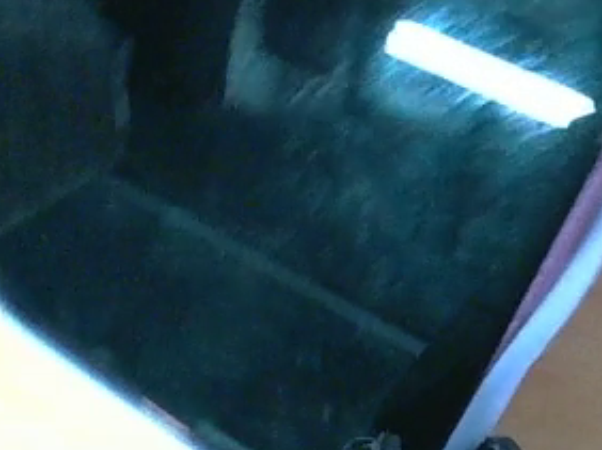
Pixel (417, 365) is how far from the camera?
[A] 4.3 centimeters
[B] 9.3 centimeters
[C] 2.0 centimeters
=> [B]
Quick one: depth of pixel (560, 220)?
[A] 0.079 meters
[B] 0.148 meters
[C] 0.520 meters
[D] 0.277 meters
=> [A]
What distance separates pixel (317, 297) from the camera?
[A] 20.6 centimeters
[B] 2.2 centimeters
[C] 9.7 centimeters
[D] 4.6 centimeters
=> [C]
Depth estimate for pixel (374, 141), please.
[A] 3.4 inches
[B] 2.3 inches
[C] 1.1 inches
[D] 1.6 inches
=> [A]
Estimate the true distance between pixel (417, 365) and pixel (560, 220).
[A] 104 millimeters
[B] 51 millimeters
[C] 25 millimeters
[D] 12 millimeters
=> [C]
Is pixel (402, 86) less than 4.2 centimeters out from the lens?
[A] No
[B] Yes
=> [A]
